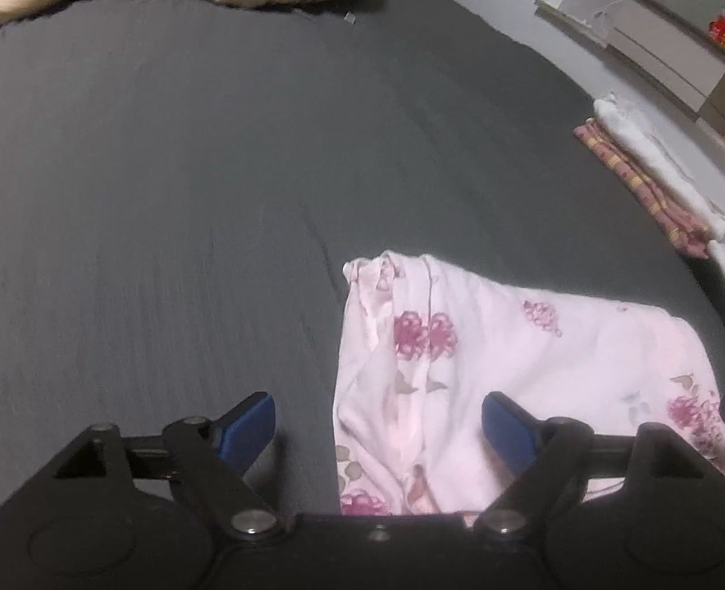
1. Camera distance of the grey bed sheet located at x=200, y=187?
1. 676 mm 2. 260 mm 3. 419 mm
2
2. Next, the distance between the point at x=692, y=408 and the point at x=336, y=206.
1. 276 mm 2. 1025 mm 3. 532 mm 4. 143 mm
1
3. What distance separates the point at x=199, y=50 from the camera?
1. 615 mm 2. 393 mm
2
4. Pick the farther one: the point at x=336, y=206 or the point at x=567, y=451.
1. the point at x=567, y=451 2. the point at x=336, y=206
2
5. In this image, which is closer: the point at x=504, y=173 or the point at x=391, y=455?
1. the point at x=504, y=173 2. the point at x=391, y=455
2
